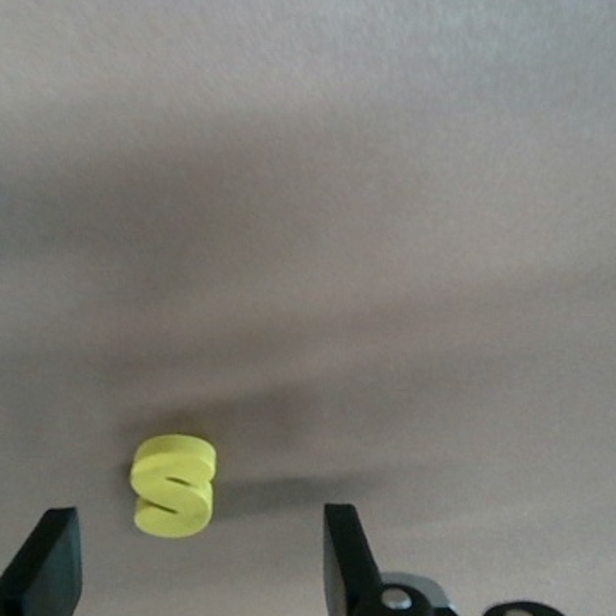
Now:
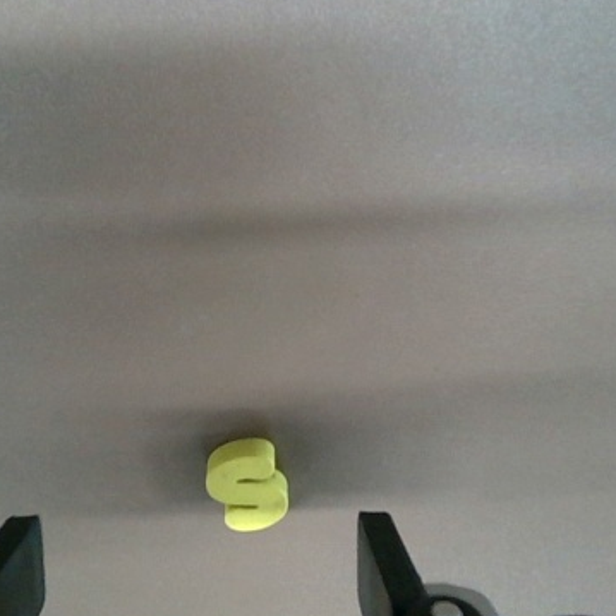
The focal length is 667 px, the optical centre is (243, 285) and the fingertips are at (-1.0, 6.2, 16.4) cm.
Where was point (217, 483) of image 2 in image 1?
[142, 473]
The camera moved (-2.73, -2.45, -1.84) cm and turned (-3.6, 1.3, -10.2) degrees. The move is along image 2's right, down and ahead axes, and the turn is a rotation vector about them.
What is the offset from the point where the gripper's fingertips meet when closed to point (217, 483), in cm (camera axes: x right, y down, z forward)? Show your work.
Same point in image 1: (142, 473)
Lens distortion: small
With the camera's turn undone = (142, 473) rotated by (3.6, -1.3, 10.2) degrees = (100, 408)
Disparity in x = 100 - 217 = -117 px
Pixels from centre = 100 - 243 = -143 px
Depth = (focal length * move right - pixels from centre * move ahead) / disparity = (667 * (-2.73) - (-143) * (-1.84)) / (-117) = (-1820.91 - 263.12) / (-117) = -2084.03 / (-117) = 17.8 cm
Right of the camera = (x - centre x) * depth / focal length = (217 - 243) * 17.8 / 667 = -0.7 cm
Down from the camera = (y - centre y) * depth / focal length = (483 - 285) * 17.8 / 667 = 5.3 cm
Offset = (right, down, depth) - fingertips = (-0.7, 5.3, 17.8) - (-1.0, 6.2, 16.4) = (0.3, -0.9, 1.4) cm
If I closed now, would that point be between the fingertips? maybe
